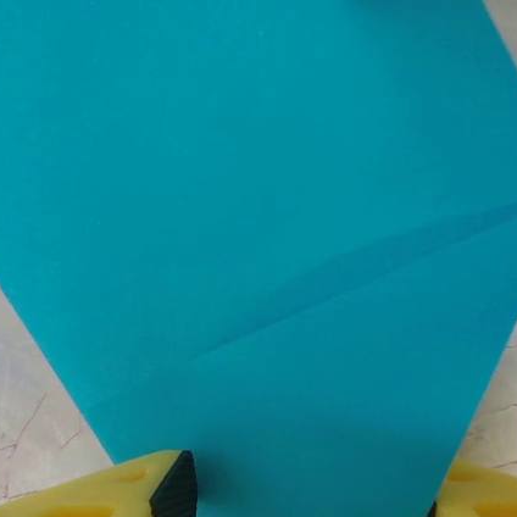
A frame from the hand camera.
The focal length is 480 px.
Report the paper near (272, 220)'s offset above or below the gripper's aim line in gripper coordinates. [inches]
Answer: 1.9 in up.
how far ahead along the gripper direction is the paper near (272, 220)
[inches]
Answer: 0.5 in.
